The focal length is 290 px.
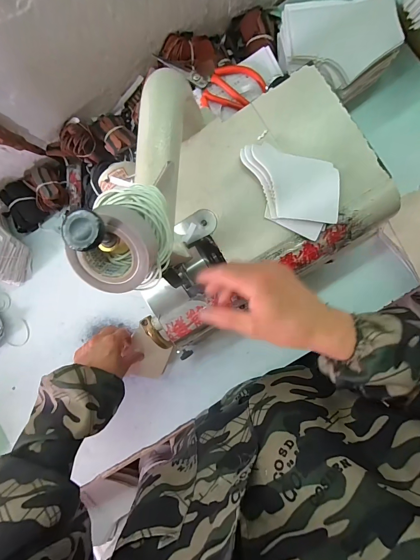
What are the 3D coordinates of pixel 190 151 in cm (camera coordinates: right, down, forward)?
(-2.5, -16.7, 37.4)

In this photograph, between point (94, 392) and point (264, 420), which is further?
point (94, 392)

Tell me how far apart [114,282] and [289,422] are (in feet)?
0.715

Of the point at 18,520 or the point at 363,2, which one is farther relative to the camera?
the point at 363,2

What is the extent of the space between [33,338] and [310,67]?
641mm

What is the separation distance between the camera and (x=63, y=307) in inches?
21.91

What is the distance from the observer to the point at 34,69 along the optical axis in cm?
38.6

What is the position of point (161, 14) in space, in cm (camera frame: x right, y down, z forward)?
(-6.9, -38.0, 41.3)

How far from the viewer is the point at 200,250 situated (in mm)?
383

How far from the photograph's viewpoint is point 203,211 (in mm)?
377

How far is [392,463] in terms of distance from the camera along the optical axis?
0.238 metres

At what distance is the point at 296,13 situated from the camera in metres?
0.421

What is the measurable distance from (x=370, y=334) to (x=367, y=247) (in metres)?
0.273

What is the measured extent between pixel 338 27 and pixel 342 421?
528mm

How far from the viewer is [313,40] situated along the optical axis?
0.422 metres

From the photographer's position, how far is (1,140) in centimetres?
41.2

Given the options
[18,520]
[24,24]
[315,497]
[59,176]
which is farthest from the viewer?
[59,176]

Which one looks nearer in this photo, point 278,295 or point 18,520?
point 278,295

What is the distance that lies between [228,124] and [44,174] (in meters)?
0.352

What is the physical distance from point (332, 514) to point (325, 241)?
0.893 feet

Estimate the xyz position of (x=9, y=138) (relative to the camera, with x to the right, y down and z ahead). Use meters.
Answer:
(-0.292, -0.206, 0.421)

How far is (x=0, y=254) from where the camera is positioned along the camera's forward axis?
0.499 m

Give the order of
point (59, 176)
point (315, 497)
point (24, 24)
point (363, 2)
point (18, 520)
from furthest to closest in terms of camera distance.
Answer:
1. point (59, 176)
2. point (363, 2)
3. point (24, 24)
4. point (18, 520)
5. point (315, 497)
